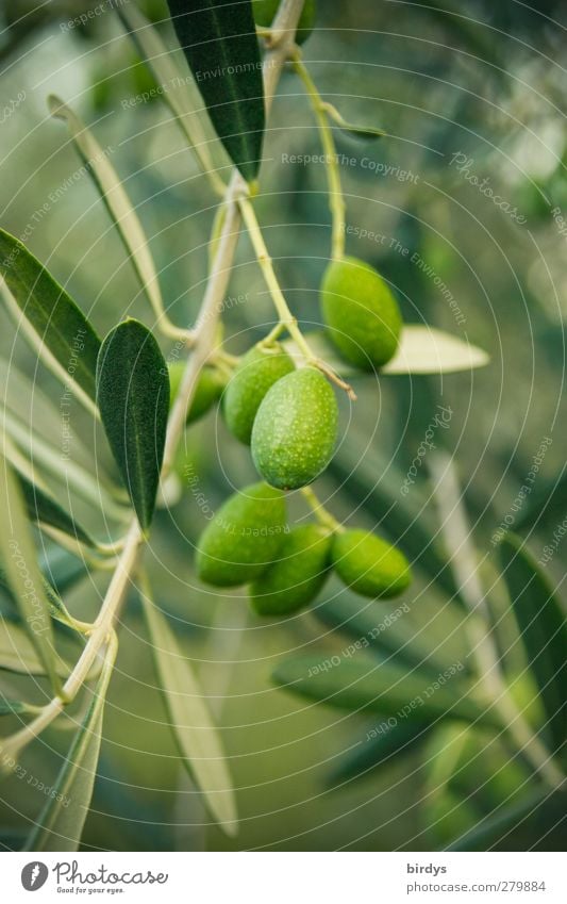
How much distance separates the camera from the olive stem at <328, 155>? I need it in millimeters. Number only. 221
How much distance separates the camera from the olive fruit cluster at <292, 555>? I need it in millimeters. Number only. 220
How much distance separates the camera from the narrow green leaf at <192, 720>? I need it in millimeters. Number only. 245
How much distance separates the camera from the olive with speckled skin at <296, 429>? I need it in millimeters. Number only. 192
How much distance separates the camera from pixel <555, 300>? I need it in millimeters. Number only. 319
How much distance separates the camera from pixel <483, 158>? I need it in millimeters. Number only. 322
